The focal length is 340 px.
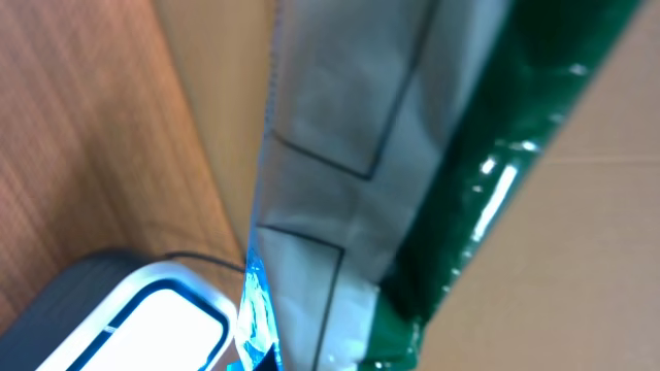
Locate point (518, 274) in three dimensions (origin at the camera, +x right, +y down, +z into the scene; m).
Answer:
(0.136, 0.064, 0.235)

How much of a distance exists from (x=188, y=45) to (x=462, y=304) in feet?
1.008

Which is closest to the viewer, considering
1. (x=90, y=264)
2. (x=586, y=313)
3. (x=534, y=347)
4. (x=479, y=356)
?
(x=90, y=264)

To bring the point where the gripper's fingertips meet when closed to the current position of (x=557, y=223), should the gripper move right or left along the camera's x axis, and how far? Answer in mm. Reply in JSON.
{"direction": "right", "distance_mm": 146}

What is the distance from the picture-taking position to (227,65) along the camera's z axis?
0.879 ft

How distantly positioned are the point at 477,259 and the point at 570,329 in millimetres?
79

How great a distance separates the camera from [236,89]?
27.3 cm

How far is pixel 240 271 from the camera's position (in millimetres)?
351

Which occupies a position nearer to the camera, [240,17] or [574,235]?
[574,235]

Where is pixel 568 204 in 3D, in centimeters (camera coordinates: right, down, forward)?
(14.8, 1.2, 20.2)

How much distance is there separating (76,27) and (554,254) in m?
0.347

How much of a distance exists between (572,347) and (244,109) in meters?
0.308

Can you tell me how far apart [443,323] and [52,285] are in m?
0.275

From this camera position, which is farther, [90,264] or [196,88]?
[196,88]

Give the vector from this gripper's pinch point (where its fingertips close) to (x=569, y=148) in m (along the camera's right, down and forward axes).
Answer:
(0.140, -0.055, 0.096)

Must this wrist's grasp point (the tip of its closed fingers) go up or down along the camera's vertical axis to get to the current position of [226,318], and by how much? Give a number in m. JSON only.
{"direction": "down", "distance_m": 0.047}

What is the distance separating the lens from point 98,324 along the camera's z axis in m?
0.149

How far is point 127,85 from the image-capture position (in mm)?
245

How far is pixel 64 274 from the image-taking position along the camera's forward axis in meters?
0.183

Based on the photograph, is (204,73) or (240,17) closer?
(240,17)

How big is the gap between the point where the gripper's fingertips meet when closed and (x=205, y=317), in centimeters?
12.7

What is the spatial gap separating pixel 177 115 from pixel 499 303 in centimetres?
30.0

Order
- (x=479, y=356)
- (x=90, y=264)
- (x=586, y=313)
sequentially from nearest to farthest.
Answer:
(x=90, y=264)
(x=586, y=313)
(x=479, y=356)

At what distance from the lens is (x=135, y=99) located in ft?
0.826

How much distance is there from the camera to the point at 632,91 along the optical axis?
0.554 ft

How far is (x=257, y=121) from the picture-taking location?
0.912 ft

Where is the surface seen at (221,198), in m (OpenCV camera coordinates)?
(-0.104, 0.014, 0.329)
